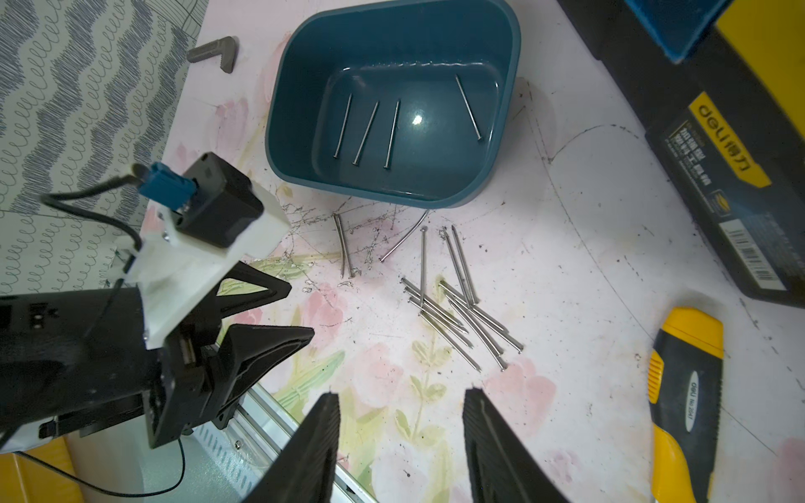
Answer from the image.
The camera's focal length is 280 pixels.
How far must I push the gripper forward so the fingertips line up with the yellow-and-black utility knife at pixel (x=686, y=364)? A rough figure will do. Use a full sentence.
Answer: Along the tool axis, the yellow-and-black utility knife at pixel (x=686, y=364) sits beyond the tool tip by 0.08 m.
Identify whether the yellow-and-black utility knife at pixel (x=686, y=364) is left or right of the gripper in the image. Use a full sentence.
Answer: From the hand's current position, the yellow-and-black utility knife at pixel (x=686, y=364) is to the right.
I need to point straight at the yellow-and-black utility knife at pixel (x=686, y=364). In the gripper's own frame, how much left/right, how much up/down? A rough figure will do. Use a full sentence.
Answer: The gripper should go 0.19 m to the right and 0.06 m down.
